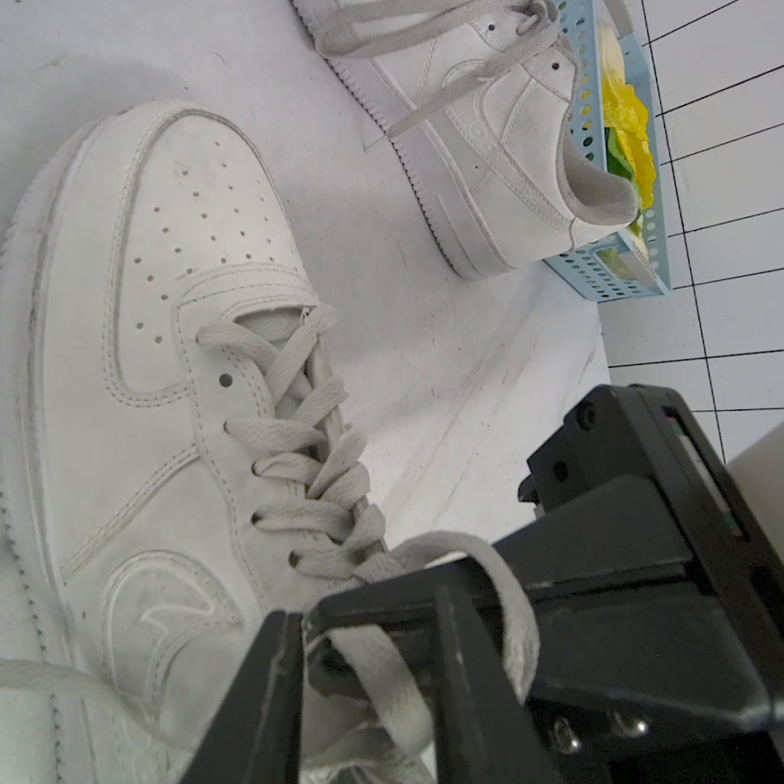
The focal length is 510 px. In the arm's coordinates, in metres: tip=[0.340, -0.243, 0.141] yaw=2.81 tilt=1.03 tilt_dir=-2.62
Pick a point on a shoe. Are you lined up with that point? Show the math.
Shoe: pixel (452, 56)
Where the gripper would land if lowered straight down: (191, 586)
Gap right in the image ≈ 0.140 m
Gap up in the image ≈ 0.229 m
Image right, in the arm's axes = (cos(yaw), sin(yaw)) = (cos(2.81), sin(2.81)) = (-0.946, 0.326)
Image up, in the arm's axes = (-sin(yaw), cos(yaw)) = (-0.326, -0.946)
Move = gap right * image right + gap up * image up = 0.140 * (-0.946, 0.326) + 0.229 * (-0.326, -0.946) = (-0.207, -0.171) m
Goal = tip + move = (0.340, -0.243) + (-0.207, -0.171) = (0.133, -0.414) m
Distance to move = sqrt((-0.207)^2 + (-0.171)^2) = 0.268 m
Lined up (within 0.02 m)? 0.268 >= 0.02, so no
